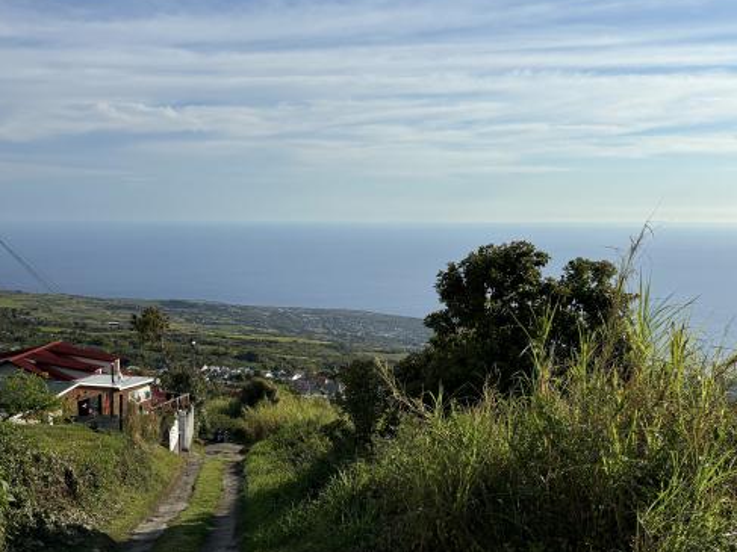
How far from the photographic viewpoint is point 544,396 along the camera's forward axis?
6389 mm

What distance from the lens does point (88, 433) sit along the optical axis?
73.6 ft

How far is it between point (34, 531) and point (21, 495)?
0.61 m

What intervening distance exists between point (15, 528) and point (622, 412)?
963 centimetres

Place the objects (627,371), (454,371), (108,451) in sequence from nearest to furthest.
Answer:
1. (627,371)
2. (454,371)
3. (108,451)

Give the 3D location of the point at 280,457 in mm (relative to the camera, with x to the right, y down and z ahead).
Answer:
(-3079, 6419, 29157)

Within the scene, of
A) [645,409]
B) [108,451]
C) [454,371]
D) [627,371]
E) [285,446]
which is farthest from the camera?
[285,446]

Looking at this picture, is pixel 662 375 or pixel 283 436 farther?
pixel 283 436

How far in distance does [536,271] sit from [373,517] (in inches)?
287

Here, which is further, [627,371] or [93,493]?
[93,493]

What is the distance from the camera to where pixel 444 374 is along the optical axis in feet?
47.3

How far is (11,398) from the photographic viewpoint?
25.4m

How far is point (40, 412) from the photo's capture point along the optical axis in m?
25.6

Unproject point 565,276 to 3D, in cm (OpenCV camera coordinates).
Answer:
(354, 0, 1468)

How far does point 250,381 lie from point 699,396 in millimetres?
43728

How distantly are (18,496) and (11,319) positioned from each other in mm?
58846

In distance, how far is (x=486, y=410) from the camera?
719 centimetres

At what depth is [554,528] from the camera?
5.87 meters

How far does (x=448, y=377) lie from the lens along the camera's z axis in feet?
47.2

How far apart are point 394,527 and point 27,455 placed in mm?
8971

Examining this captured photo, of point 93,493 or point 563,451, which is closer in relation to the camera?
point 563,451

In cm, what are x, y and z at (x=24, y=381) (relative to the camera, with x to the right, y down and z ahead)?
(-1071, 334, 2652)

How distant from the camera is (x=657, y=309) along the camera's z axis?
6.37m
